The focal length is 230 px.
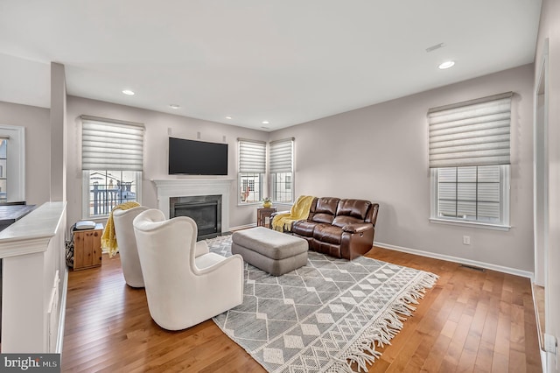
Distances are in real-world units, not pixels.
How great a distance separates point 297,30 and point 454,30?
5.03 ft

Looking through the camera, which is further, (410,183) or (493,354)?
(410,183)

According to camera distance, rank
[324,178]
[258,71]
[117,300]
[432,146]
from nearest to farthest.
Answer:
[117,300] < [258,71] < [432,146] < [324,178]

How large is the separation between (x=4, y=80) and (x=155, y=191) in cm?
251

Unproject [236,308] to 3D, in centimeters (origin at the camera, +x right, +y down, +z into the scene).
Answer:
(-43, 122, 233)

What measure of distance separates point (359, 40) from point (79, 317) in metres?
3.88

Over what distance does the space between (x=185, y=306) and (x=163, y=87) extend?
319cm

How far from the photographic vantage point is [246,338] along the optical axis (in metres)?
1.88

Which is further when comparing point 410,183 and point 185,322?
point 410,183

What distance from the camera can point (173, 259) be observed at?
6.07 ft

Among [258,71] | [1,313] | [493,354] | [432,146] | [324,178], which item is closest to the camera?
[1,313]

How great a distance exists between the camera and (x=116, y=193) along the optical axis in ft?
14.5

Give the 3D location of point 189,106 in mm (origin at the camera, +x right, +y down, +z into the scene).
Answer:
(-1760, -1556, 4547)

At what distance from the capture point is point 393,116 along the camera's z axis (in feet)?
14.0

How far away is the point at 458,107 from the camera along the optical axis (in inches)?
138

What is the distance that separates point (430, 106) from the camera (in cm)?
381

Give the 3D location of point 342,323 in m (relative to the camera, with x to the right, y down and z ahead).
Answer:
(0.55, 1.21, 2.07)

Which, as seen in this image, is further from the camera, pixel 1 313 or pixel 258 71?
pixel 258 71

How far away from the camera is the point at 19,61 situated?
111 inches

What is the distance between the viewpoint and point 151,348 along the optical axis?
178 centimetres

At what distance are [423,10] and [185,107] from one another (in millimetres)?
4020

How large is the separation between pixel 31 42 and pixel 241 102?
269 centimetres

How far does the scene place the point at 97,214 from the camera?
167 inches
